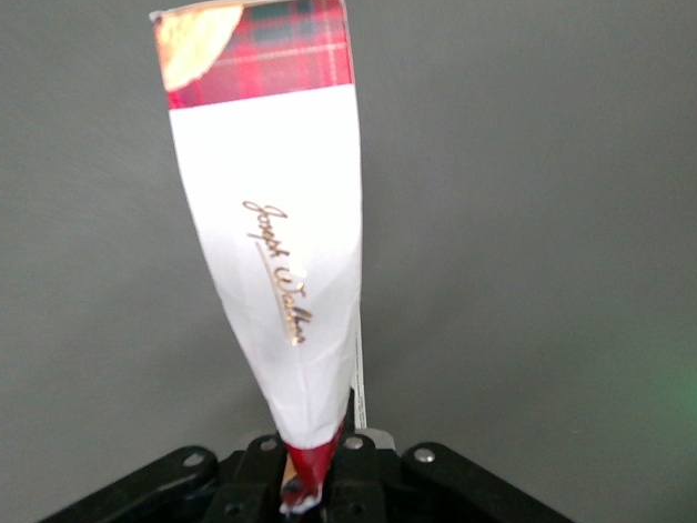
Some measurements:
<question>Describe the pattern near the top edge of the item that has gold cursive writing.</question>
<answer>Red plaid</answer>
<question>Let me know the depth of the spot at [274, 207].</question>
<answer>9.3 cm</answer>
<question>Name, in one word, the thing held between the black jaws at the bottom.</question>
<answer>Package</answer>
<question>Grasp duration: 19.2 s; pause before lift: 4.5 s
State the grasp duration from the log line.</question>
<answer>19.2 s</answer>
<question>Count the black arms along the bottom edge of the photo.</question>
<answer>There are two black arms.</answer>
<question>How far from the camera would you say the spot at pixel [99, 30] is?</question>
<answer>23.4 cm</answer>
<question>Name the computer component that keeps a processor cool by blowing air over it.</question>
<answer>A fan</answer>
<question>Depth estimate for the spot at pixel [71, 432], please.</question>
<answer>25.1 cm</answer>
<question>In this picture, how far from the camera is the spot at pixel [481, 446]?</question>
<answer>31.6 cm</answer>
